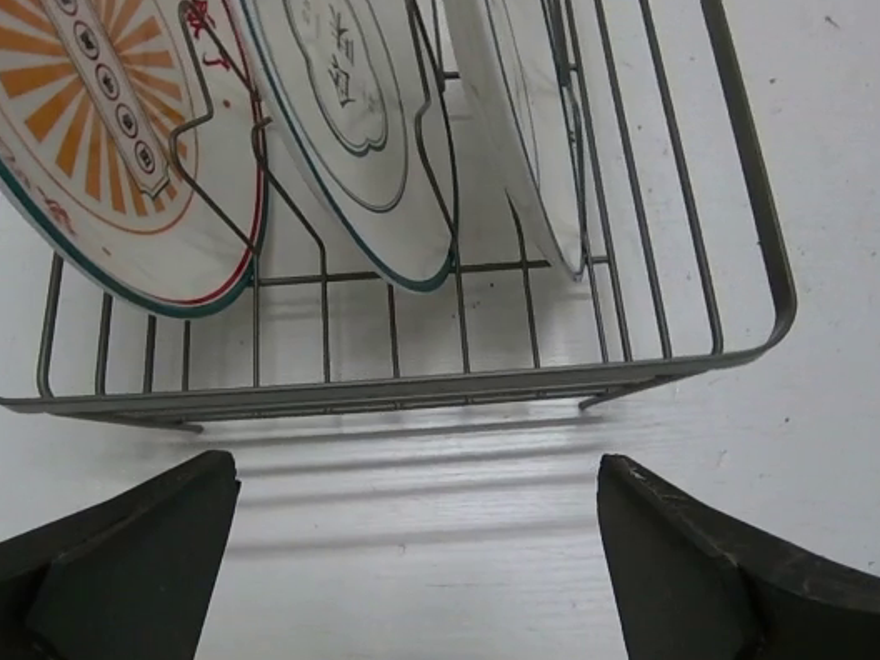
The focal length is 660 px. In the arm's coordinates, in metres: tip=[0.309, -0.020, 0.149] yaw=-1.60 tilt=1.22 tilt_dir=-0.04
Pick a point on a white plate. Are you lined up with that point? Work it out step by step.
White plate: pixel (65, 84)
Spot straight below the gripper: (411, 542)
Error right in the picture: about -0.117 m
Error up in the picture: about 0.133 m
Picture right, in the arm's axes = (cos(yaw), sin(yaw)) = (cos(-1.60), sin(-1.60)) = (-0.029, -1.000)
Picture up, in the arm's axes = (-sin(yaw), cos(yaw)) = (1.000, -0.029)
Move = error right * picture right + error up * picture up = -0.117 * (-0.029, -1.000) + 0.133 * (1.000, -0.029) = (0.136, 0.113) m
New position = tip + move = (0.309, -0.020) + (0.136, 0.113) = (0.445, 0.093) m
Length of the move = sqrt(0.136^2 + 0.113^2) = 0.177 m
Lined up (within 0.02 m)? 0.177 >= 0.02, so no
